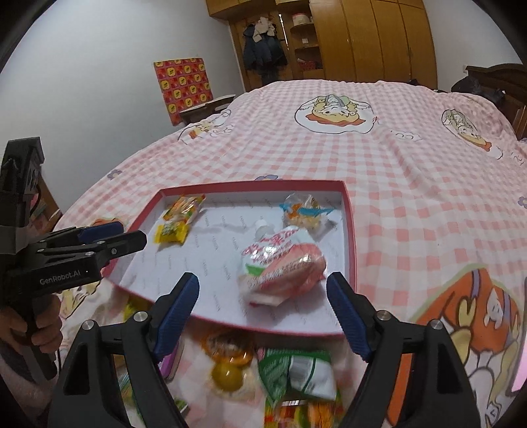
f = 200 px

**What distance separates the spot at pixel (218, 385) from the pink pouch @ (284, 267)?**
4.6 inches.

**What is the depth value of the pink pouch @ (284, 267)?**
6.1 inches.

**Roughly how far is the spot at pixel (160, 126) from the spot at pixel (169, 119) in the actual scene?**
5.9 inches.

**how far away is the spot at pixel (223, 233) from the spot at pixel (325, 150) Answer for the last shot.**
11.2 inches.

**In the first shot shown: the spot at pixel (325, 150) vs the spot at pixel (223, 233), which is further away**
The spot at pixel (325, 150).

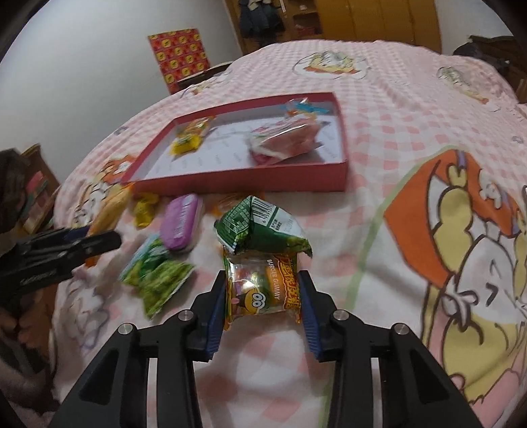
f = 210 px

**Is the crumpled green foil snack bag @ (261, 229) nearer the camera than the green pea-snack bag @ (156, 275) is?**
Yes.

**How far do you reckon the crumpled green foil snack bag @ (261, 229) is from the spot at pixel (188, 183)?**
4.8 inches.

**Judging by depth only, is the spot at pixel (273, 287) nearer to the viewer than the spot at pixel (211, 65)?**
Yes.

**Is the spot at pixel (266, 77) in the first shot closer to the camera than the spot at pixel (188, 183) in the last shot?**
No.

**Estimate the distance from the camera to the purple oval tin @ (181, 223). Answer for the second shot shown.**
7.1 inches.

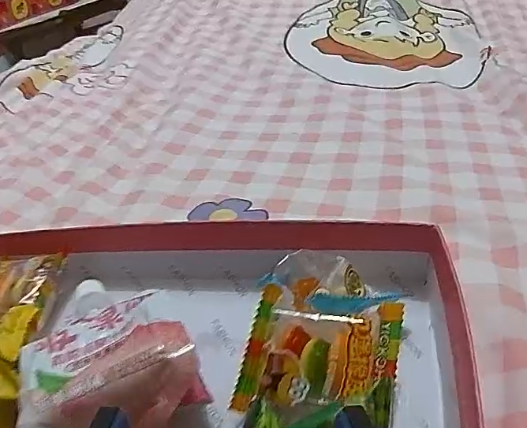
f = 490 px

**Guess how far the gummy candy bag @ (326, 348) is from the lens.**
6.5 inches.

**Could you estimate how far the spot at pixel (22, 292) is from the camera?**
8.6 inches.

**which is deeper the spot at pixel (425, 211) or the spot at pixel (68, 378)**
The spot at pixel (425, 211).

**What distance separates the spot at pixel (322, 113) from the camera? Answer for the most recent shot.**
17.2 inches.

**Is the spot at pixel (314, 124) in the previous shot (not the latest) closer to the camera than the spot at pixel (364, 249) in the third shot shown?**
Yes.

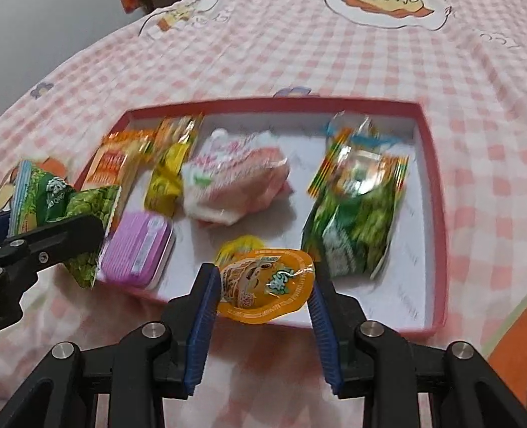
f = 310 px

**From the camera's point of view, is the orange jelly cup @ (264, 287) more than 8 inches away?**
No.

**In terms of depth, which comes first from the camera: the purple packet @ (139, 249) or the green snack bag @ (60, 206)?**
The green snack bag.

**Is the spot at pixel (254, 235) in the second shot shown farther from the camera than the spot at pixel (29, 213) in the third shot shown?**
No.

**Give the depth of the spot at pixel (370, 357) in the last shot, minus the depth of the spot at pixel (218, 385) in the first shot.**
-1.8 inches.

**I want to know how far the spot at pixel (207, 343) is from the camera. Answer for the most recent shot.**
3.6 inches.

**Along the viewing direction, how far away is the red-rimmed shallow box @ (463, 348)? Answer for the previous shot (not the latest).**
6.3 inches.

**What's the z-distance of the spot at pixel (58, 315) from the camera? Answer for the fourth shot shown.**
8.1 inches.

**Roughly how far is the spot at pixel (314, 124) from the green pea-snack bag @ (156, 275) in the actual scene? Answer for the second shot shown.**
7.6 inches.

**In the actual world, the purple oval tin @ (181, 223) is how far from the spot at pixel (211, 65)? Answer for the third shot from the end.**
117.6 inches.

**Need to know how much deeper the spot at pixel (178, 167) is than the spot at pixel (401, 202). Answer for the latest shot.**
1.3 inches.

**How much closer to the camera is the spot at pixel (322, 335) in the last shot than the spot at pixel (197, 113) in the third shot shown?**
14.3 inches.

